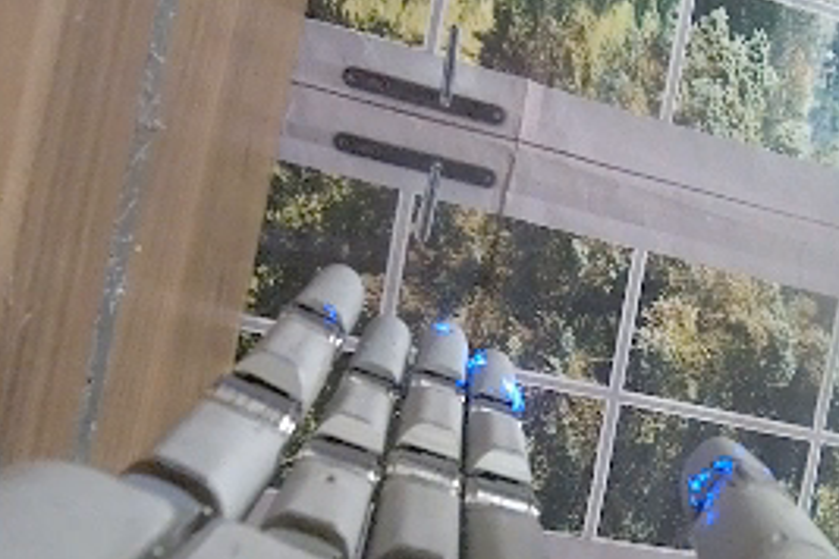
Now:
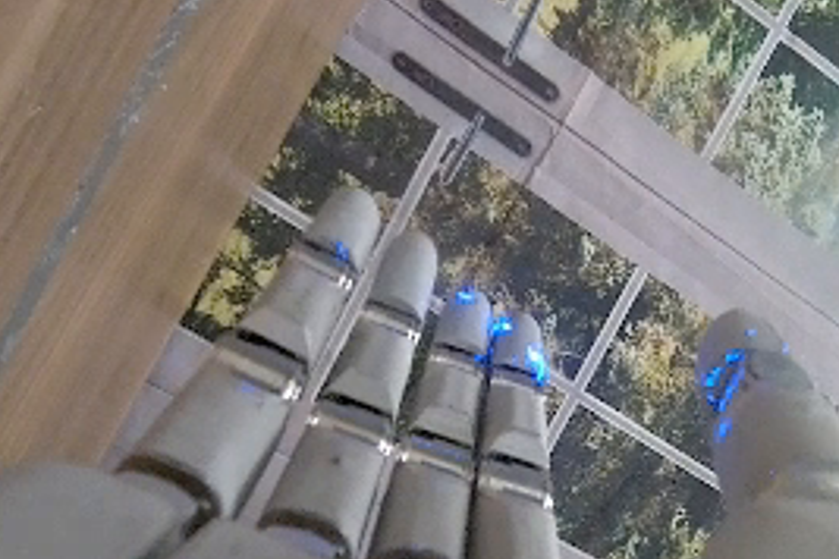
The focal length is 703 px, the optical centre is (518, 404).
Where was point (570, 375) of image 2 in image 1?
[603, 378]
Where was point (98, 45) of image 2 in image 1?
[67, 228]
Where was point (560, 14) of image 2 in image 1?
[481, 36]
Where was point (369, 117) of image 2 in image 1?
[330, 207]
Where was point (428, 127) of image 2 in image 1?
[389, 194]
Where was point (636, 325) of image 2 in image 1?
[652, 306]
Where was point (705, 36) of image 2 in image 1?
[626, 3]
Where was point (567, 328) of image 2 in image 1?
[586, 335]
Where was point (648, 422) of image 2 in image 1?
[695, 396]
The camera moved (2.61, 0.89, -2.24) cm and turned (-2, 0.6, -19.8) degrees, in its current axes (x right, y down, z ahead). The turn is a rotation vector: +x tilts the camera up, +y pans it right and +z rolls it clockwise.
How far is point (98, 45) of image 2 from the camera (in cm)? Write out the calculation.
In image 1: (67, 228)
Lens distortion: small, but non-square pixels can throw off triangulation
Depth by eye ≈ 24.7 cm
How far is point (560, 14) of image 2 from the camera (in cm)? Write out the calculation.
In image 1: (481, 36)
Lens distortion: small, but non-square pixels can throw off triangulation
Depth by eye ≈ 55.9 cm
